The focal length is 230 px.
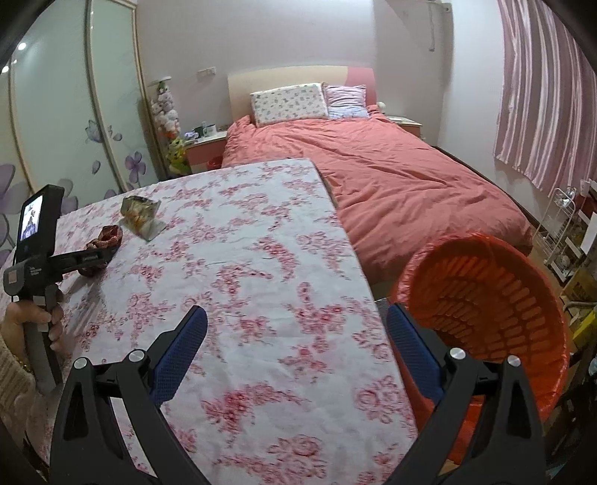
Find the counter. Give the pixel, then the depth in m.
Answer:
(261, 261), 0.248 m

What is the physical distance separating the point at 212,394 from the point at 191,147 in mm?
2162

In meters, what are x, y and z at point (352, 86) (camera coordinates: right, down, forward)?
(0.544, -1.598, 1.906)

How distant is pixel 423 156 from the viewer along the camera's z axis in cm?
116.9

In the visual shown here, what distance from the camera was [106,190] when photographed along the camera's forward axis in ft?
3.909

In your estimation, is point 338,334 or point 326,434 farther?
point 338,334

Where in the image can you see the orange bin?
(522, 299)

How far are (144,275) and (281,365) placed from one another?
20.1 cm

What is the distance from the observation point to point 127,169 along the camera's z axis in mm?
1440

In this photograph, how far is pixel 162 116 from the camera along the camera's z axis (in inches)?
65.38

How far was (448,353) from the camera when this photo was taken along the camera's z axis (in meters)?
0.064

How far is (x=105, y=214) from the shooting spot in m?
0.378

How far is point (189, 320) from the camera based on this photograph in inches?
3.65

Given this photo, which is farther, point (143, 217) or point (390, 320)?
point (143, 217)

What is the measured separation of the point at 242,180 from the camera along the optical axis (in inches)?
16.01

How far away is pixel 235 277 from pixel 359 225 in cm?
52.3

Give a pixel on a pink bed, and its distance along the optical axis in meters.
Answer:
(391, 178), 0.954 meters

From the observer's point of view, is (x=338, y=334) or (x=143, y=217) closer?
(x=338, y=334)

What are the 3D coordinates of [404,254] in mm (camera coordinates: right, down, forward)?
(309, 31, 621)

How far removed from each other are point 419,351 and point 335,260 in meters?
0.171
